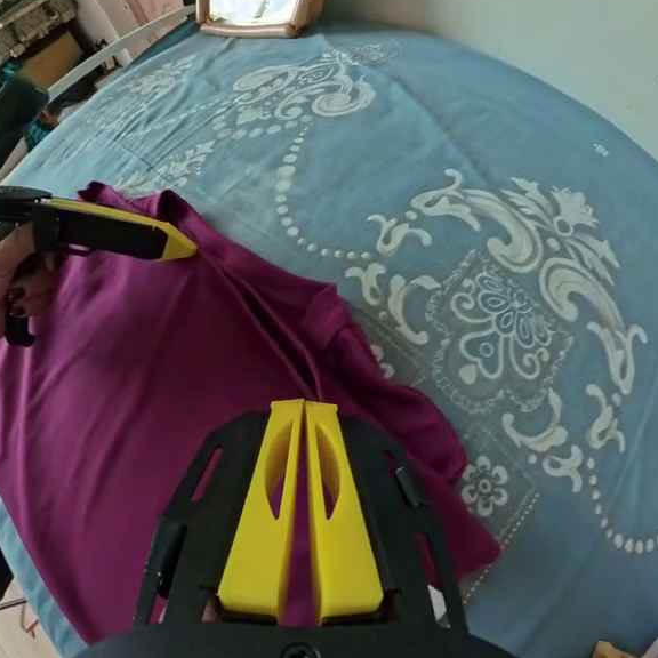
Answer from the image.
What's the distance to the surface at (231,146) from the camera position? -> 0.495 m.
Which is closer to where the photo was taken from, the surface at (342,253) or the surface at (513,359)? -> The surface at (513,359).
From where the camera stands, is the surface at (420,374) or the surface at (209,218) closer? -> The surface at (420,374).
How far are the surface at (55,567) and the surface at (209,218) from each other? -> 0.506 m.
